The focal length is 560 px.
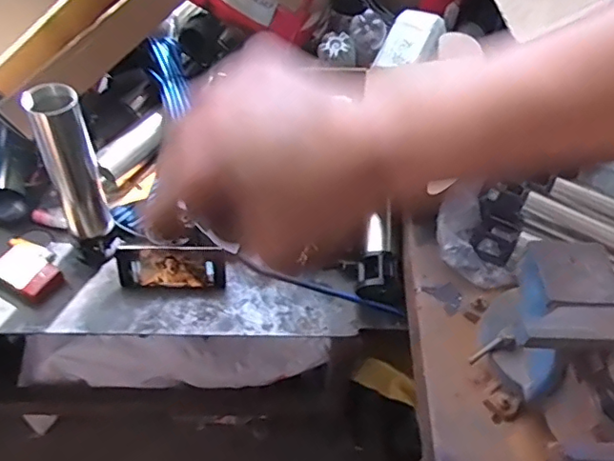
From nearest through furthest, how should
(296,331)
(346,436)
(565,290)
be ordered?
(565,290) → (296,331) → (346,436)

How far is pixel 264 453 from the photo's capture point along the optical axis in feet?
4.272

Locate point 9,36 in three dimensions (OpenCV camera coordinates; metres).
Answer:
(-0.559, -0.364, 1.041)

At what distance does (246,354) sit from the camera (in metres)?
1.141

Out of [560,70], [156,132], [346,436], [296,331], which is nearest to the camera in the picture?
[560,70]

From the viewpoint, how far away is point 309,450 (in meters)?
1.288

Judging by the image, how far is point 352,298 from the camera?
885mm

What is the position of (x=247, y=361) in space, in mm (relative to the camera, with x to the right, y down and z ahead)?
(-123, 271, 1148)

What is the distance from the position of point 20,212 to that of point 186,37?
42.8 centimetres

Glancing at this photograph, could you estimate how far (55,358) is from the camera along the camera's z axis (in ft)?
3.885

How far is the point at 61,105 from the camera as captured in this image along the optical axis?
72.8 cm

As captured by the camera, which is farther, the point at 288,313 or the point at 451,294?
the point at 288,313

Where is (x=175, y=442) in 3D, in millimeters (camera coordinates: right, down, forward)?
(-307, 497, 1301)

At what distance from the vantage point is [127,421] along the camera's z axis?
1287 mm

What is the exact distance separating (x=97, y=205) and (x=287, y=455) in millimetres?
769

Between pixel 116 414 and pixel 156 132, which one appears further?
pixel 116 414

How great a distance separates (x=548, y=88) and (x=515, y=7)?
29.86 inches

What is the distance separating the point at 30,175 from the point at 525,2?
851 millimetres

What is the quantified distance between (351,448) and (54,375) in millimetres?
677

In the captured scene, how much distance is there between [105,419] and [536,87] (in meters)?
1.296

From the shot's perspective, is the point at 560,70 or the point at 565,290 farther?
the point at 565,290

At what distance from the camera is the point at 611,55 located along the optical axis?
19.3cm

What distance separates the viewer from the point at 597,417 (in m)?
0.522
